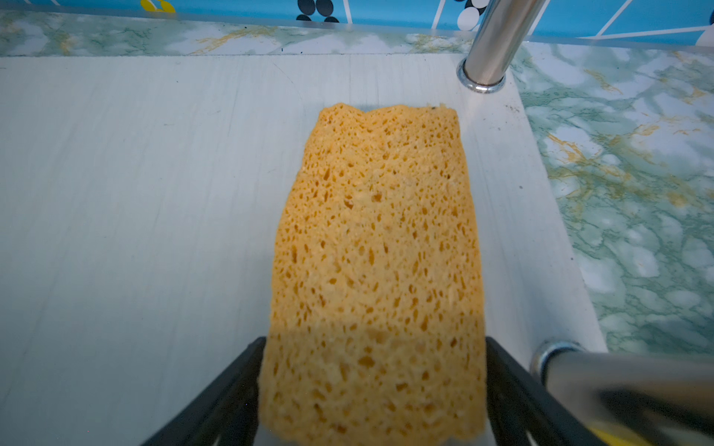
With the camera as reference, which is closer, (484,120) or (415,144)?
(415,144)

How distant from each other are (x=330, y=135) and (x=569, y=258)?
0.397ft

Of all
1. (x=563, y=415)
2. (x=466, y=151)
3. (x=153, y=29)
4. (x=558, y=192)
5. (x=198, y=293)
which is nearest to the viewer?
(x=563, y=415)

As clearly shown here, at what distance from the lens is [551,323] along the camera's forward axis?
106mm

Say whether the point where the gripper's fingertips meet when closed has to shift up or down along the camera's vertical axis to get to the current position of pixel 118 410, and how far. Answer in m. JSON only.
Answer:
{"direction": "down", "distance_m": 0.018}

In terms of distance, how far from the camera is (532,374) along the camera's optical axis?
9.8 cm

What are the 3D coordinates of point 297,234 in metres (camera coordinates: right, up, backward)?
(-0.026, -0.009, -0.085)

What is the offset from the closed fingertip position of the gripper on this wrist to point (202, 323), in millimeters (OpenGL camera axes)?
(-69, 6, -8)

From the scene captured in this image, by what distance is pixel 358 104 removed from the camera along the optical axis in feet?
0.489

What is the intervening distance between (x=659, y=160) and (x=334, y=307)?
310 mm

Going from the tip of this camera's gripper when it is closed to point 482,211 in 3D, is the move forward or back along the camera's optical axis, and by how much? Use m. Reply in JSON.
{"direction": "forward", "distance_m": 0.031}

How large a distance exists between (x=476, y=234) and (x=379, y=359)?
0.159ft

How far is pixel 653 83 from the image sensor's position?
25.9cm

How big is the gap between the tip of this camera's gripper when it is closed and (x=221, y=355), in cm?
5.9

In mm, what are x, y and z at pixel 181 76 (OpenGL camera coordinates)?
(-119, 75, -154)

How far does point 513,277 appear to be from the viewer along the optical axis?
113mm

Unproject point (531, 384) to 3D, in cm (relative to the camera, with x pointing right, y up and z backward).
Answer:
(4.4, -4.7, -7.0)

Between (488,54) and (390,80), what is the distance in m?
0.057

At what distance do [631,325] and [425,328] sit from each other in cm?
18.7

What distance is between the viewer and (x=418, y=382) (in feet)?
0.229

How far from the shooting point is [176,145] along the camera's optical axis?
0.135 m

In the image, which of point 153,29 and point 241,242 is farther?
point 153,29

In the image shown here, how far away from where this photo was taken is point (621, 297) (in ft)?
0.575

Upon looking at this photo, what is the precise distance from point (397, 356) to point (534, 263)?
0.082m

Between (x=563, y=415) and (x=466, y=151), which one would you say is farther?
(x=466, y=151)

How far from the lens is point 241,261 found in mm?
112

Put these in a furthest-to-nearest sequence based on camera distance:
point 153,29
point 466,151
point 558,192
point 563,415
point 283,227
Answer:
point 153,29 → point 558,192 → point 466,151 → point 283,227 → point 563,415
